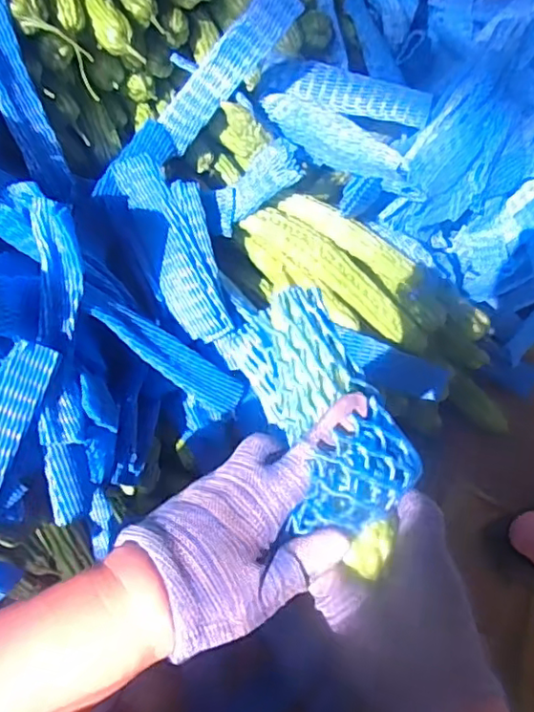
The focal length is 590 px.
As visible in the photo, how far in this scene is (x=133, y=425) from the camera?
704 millimetres

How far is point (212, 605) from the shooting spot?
0.917 ft

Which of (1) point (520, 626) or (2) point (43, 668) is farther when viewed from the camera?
(1) point (520, 626)

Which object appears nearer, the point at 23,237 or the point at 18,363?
the point at 18,363

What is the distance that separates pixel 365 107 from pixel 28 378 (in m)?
0.61

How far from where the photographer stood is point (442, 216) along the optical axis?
0.83 m

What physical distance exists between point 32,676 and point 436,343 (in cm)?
72.8

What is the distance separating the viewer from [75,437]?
0.58 metres

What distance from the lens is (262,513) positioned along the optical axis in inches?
12.12

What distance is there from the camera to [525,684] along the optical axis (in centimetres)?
73.5

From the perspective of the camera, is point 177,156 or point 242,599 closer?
point 242,599

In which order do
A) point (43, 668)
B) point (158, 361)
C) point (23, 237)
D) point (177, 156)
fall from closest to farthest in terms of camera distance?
point (43, 668) < point (23, 237) < point (158, 361) < point (177, 156)

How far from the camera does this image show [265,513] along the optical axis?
30.8 centimetres

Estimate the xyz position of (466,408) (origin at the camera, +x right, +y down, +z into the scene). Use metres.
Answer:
(0.299, 0.080, 0.889)

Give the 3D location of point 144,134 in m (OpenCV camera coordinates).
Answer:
(-0.163, -0.293, 0.795)

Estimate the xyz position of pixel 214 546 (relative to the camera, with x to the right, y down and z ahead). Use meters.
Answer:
(-0.027, 0.097, 0.291)

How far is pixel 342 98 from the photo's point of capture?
34.24 inches

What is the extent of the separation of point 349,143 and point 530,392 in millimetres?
503

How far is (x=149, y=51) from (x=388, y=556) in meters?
0.75

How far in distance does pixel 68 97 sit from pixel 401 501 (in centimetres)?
67.3

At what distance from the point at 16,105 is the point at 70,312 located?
0.878ft

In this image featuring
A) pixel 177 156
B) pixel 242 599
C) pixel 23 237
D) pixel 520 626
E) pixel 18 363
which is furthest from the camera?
pixel 177 156

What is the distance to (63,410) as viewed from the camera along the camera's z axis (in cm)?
57.9
